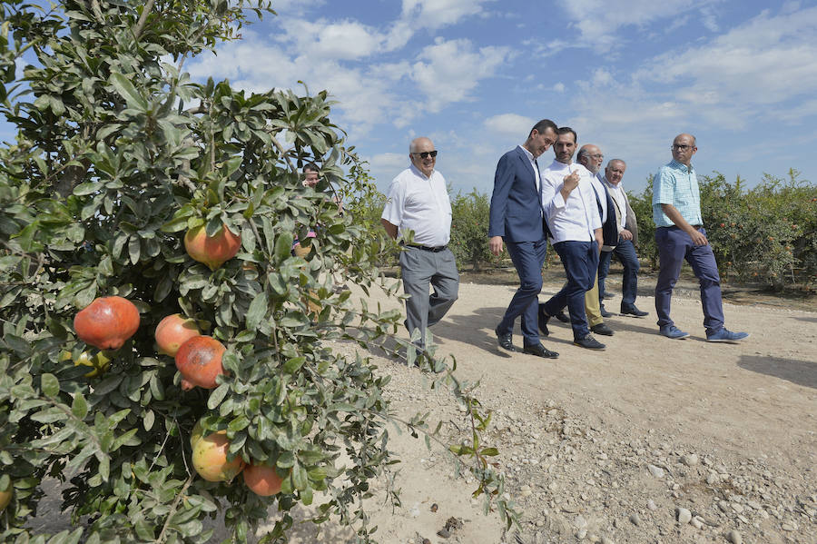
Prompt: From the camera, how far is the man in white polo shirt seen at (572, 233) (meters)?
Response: 4.885 meters

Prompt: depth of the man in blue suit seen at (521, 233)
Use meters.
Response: 4.720 meters

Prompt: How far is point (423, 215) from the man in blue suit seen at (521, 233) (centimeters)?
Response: 79.9 centimeters

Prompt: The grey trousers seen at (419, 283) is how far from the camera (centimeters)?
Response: 450.5 centimeters

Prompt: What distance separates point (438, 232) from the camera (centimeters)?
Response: 457.8 centimeters

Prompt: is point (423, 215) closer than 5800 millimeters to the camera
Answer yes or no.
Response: yes

